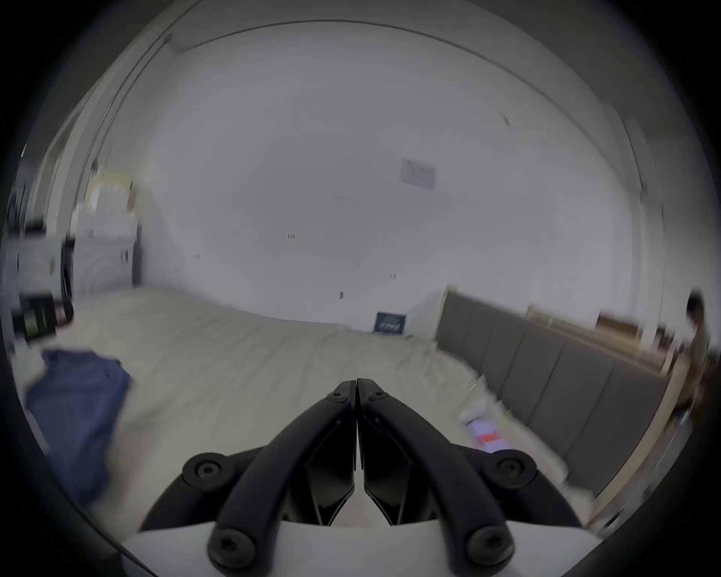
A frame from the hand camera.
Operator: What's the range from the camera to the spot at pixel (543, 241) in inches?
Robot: Around 49.6 in.
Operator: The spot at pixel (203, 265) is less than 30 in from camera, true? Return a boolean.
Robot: False
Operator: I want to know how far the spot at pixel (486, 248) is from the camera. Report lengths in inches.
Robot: Around 48.6 in.
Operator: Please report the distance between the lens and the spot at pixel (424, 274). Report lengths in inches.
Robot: Around 48.2 in.
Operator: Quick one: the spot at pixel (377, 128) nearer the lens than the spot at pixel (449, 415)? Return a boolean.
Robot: False
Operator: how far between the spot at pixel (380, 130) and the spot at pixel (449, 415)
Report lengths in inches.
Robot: Around 57.4 in.
